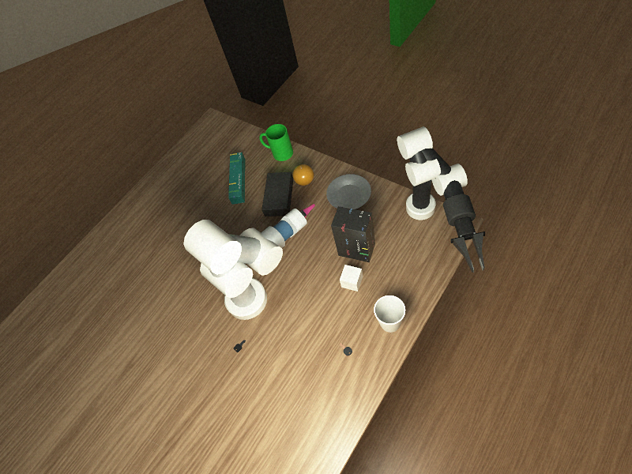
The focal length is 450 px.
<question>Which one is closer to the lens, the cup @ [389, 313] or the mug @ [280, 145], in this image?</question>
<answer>The cup</answer>
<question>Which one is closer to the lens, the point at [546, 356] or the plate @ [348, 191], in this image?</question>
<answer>The plate @ [348, 191]</answer>
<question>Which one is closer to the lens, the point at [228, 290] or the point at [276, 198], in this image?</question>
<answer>The point at [228, 290]</answer>
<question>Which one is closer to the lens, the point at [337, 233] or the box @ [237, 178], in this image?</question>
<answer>The point at [337, 233]</answer>
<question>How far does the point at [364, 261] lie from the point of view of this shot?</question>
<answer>1.33 meters</answer>
